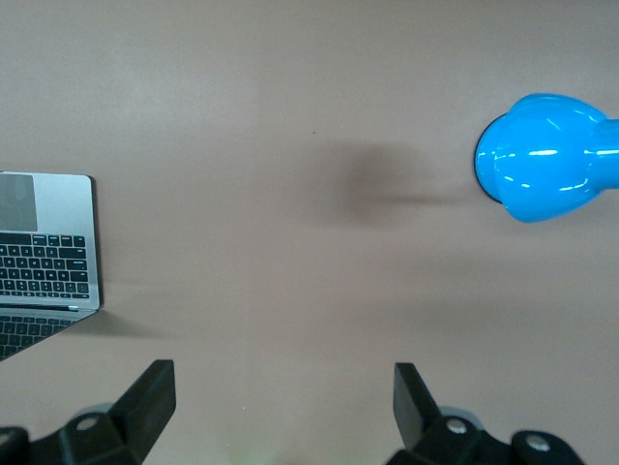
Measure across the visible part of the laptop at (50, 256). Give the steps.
Real span ≈ 23.5 cm
Endpoints: (50, 173), (50, 335)
Span in pixels = 335 − 173 = 162 px
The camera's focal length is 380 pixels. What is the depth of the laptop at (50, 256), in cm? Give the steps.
Distance from the camera = focal length × real span / span in pixels = 380 × 23.5 / 162 = 55.1 cm
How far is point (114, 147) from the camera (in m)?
0.549
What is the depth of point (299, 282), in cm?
59.1
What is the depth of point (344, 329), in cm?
60.7
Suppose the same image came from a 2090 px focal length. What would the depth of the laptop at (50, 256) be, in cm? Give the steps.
Distance from the camera = focal length × real span / span in pixels = 2090 × 23.5 / 162 = 303.2 cm
